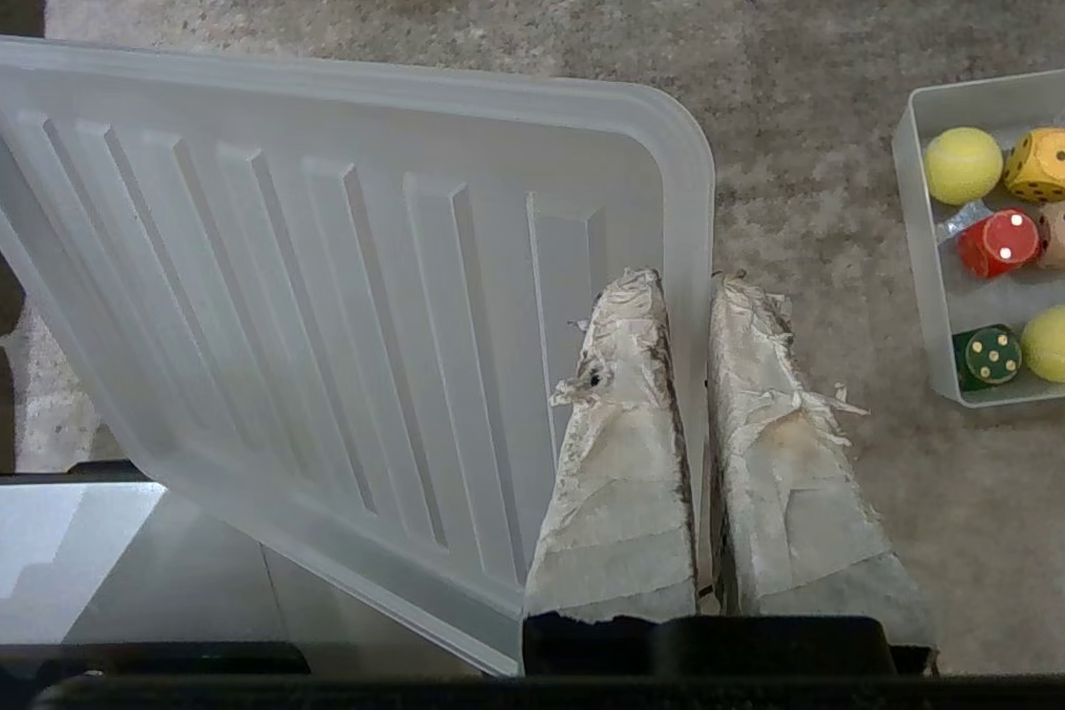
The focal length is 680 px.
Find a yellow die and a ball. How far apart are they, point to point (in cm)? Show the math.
Yellow die: pixel (1047, 165), depth: about 57.4 cm
Ball: pixel (963, 165), depth: about 57.2 cm
Gap across the image: about 7.3 cm
Depth gap = 57.4 - 57.2 = 0.2 cm
Total distance = sqrt(gap across the image^2 + depth gap^2) = sqrt(7.3^2 + 0.2^2) = 7.3 cm
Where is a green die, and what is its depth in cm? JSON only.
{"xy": [986, 356], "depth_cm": 56.5}
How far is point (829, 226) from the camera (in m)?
0.638
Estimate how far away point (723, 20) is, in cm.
66.4
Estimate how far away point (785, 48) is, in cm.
65.8
